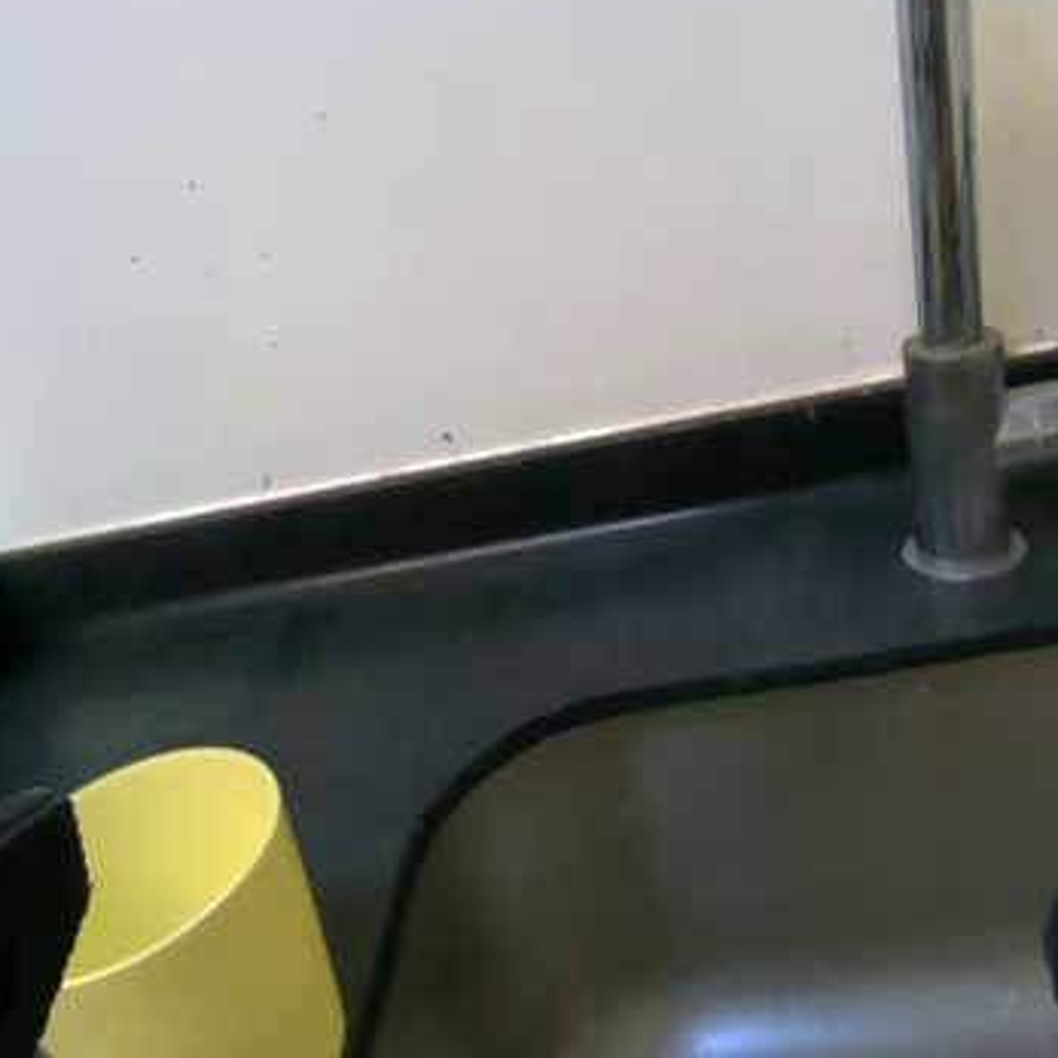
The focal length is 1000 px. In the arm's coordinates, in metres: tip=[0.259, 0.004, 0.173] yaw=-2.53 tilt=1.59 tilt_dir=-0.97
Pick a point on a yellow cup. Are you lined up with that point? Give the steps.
Yellow cup: pixel (199, 968)
Spot straight below the gripper: below the picture
Offset right in the picture ≈ -0.104 m
Offset up in the picture ≈ 0.073 m
Picture right, in the arm's axes = (cos(yaw), sin(yaw)) = (cos(-2.53), sin(-2.53)) = (-0.819, -0.574)
Picture up, in the arm's axes = (-sin(yaw), cos(yaw)) = (0.574, -0.819)
Move = offset right · picture right + offset up · picture up = -0.104 · (-0.819, -0.574) + 0.073 · (0.574, -0.819) = (0.127, 0.000) m
Target = tip + move = (0.259, 0.004) + (0.127, 0.000) = (0.386, 0.004) m
Length of the move = √(0.127² + 0.000²) = 0.127 m
Lined up (within 0.02 m)? 0.127 ≥ 0.02, so no
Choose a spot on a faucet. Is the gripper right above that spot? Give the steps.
Faucet: pixel (986, 431)
Spot straight below the gripper: below the picture
Offset right in the picture ≈ 0.132 m
Offset up in the picture ≈ 0.280 m
Picture right, in the arm's axes = (cos(yaw), sin(yaw)) = (cos(-2.53), sin(-2.53)) = (-0.819, -0.574)
Picture up, in the arm's axes = (-sin(yaw), cos(yaw)) = (0.574, -0.819)
Move = offset right · picture right + offset up · picture up = 0.132 · (-0.819, -0.574) + 0.280 · (0.574, -0.819) = (0.053, -0.305) m
Target = tip + move = (0.259, 0.004) + (0.053, -0.305) = (0.312, -0.301) m
Length of the move = √(0.053² + (-0.305)²) = 0.310 m
Lined up (within 0.02 m)? 0.310 ≥ 0.02, so no
